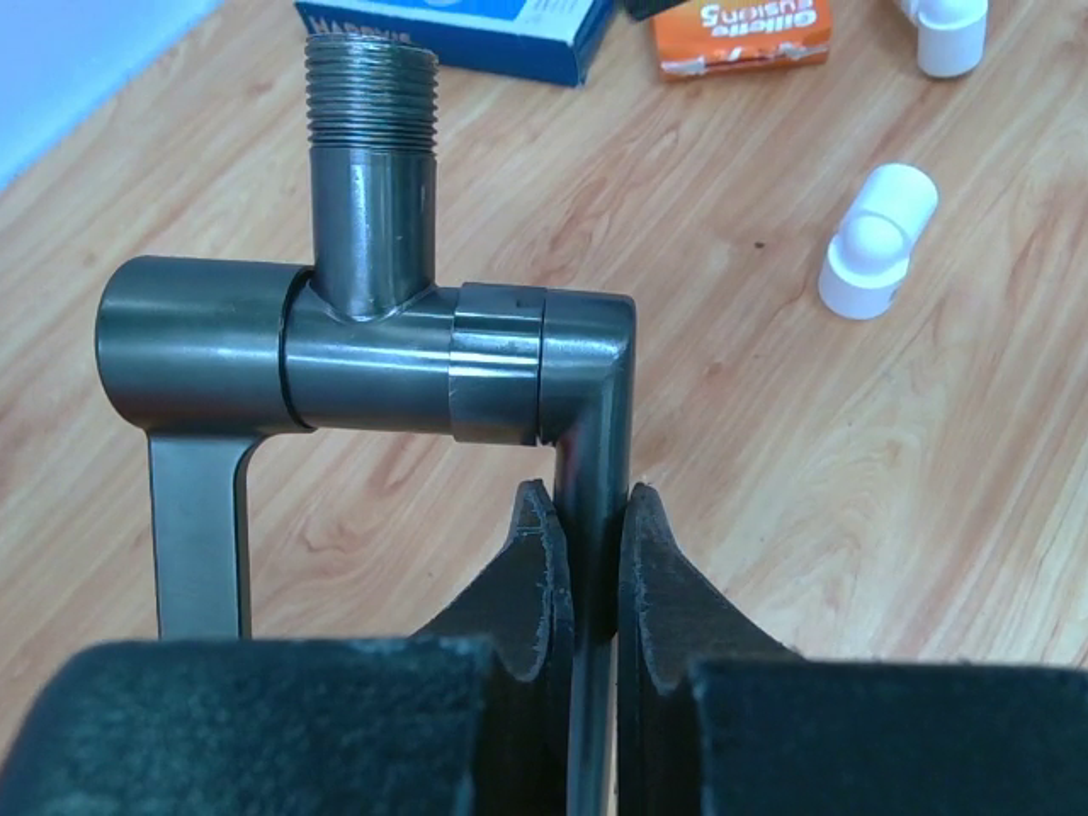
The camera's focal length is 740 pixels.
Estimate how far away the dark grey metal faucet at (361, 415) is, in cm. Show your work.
Real size ≈ 8.1 cm
Edges: (110, 397), (629, 436)
Size in the image = sqrt((629 - 110)^2 + (436 - 397)^2) = 520 px
Distance = focal length * real size / size in the image = 740 * 8.1 / 520 = 11.5 cm
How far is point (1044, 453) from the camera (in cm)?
32.5
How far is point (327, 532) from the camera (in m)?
0.346
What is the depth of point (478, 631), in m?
0.078
